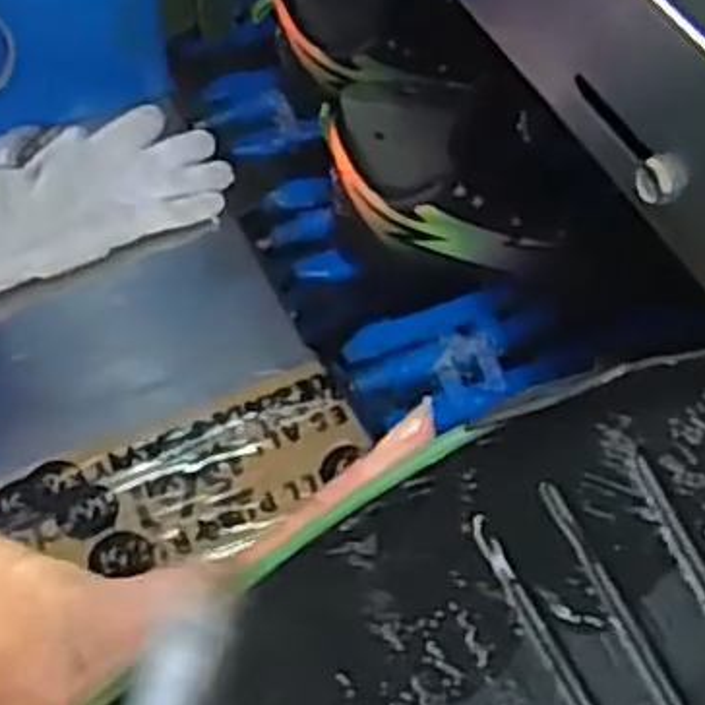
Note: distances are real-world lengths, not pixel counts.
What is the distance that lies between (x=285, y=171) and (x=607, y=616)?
0.66 m

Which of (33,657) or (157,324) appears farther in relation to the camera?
(157,324)

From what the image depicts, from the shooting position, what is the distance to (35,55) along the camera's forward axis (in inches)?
33.15

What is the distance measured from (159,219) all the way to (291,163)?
13.4cm

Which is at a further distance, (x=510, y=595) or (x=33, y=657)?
(x=33, y=657)

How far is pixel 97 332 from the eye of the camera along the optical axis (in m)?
0.77

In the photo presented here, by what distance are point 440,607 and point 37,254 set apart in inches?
21.79

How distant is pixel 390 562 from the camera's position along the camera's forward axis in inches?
10.54

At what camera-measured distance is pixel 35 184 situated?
2.587ft

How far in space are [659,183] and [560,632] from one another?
0.16m

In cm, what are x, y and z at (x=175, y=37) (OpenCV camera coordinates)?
(-14.8, -26.4, 95.0)

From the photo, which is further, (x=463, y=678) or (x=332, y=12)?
(x=332, y=12)

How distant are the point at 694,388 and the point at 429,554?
0.07m

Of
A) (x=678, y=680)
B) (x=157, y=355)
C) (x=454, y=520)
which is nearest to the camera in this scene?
(x=678, y=680)

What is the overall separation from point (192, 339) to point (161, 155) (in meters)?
0.14

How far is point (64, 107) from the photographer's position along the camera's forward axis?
33.93 inches

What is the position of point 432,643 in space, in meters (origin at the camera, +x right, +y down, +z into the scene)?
(0.018, 0.064, 0.260)

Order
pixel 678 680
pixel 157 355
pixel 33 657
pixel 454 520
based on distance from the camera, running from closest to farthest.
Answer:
pixel 678 680 < pixel 454 520 < pixel 33 657 < pixel 157 355

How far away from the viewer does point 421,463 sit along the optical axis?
0.861ft

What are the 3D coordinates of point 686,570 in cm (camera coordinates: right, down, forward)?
(7.2, 4.6, 24.4)

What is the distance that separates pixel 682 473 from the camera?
250mm

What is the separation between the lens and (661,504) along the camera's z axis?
25.1 centimetres

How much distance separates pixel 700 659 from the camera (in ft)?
0.77
